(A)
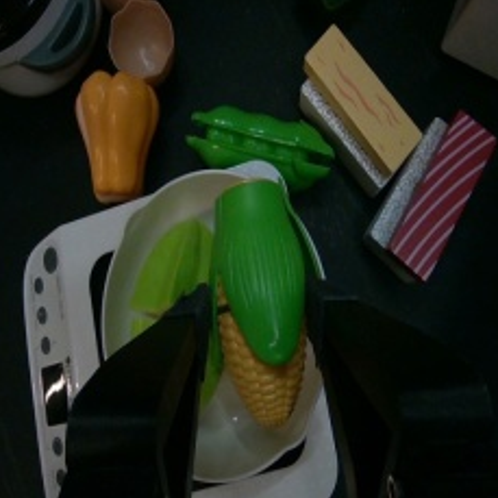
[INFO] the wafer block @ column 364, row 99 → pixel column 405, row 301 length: 4.1 inches
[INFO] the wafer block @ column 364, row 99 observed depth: 8.5 inches
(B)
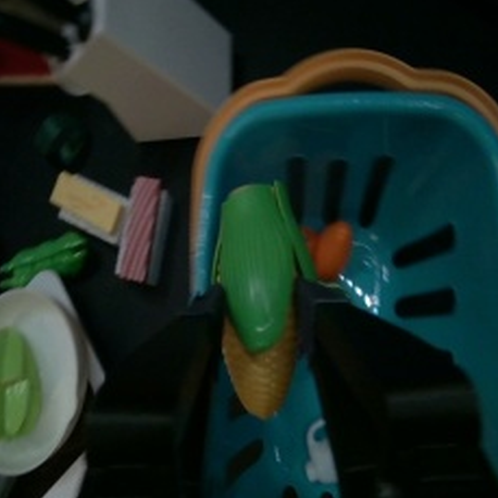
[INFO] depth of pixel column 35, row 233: 14.6 inches
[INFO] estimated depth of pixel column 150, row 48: 10.7 inches
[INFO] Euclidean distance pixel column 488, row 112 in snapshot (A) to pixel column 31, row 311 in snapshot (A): 12.8 inches
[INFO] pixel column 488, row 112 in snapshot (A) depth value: 9.5 inches
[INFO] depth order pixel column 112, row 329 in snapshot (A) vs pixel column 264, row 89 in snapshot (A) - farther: pixel column 264, row 89 in snapshot (A)
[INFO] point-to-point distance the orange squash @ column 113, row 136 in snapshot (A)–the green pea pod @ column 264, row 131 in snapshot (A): 3.9 inches
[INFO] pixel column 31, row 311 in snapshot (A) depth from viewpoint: 8.5 inches
